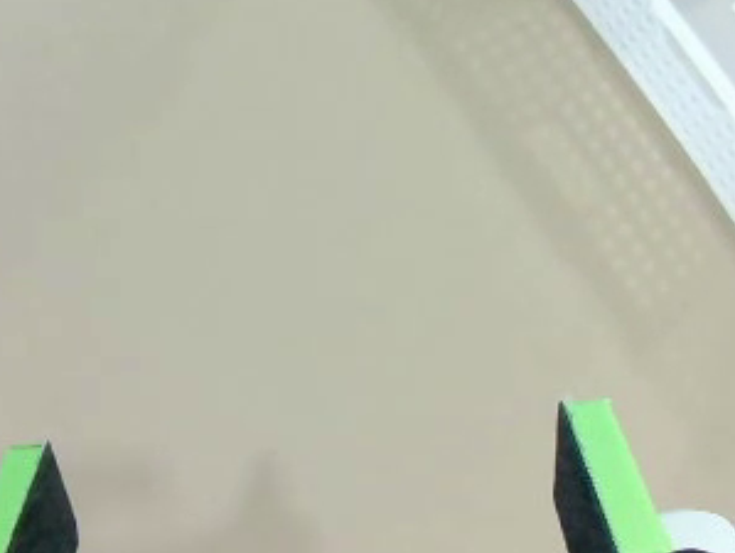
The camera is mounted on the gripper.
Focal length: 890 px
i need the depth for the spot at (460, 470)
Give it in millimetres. I'd estimate 434 mm.
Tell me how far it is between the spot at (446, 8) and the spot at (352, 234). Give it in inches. Around 5.7 in.
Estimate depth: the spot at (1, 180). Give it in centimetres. 41.6 cm or so.
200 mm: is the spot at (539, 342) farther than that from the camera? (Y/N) Y
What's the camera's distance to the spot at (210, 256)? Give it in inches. Approximately 17.0 in.
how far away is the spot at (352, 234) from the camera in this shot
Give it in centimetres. Somewhere near 44.8 cm.
